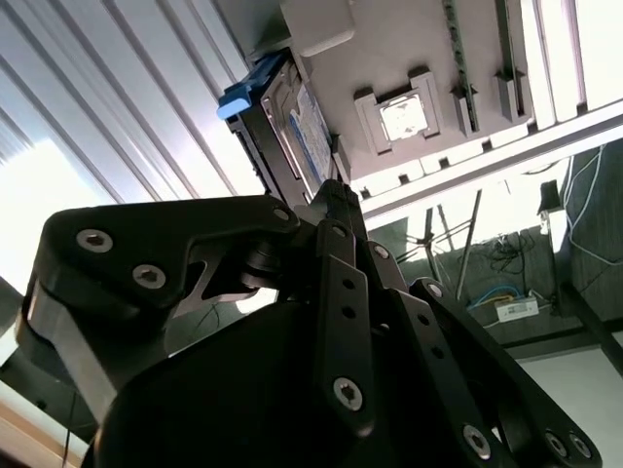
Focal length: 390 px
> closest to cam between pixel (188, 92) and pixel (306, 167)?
Pixel (306, 167).
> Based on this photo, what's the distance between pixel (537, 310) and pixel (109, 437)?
71.3 inches.
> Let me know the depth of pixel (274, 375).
2.8 inches.
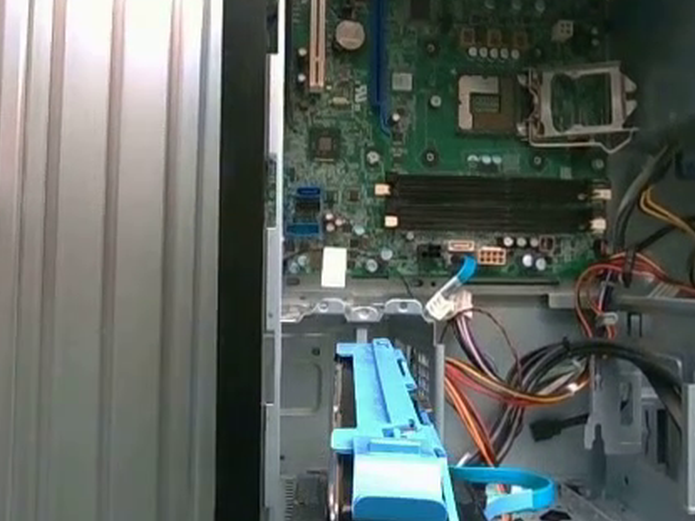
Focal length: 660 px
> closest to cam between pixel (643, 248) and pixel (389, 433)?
Pixel (389, 433).
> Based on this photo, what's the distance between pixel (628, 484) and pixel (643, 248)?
6.4 inches.
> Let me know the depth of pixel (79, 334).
17.5 inches.
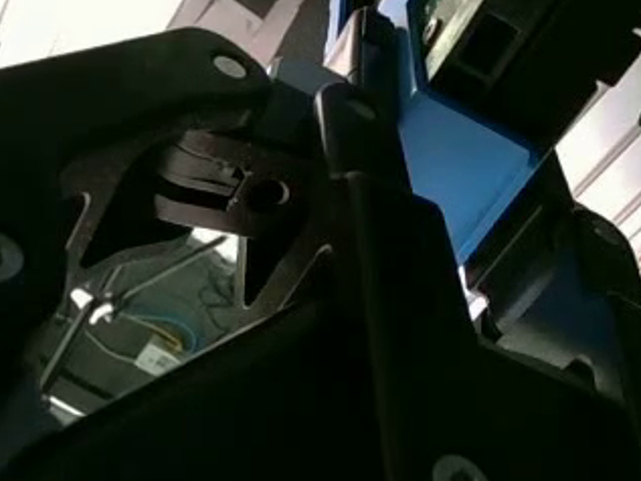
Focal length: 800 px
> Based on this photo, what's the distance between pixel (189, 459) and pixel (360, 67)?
3.5 inches.
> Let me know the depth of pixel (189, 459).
2.7 inches.
